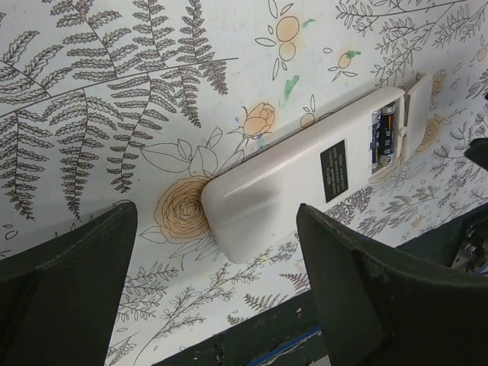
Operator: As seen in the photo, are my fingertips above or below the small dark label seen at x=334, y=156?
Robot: below
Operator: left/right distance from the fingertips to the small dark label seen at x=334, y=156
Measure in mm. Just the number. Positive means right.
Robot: 63
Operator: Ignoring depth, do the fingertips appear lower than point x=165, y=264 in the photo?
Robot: no
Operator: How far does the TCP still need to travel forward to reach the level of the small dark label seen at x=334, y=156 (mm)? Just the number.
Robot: 35
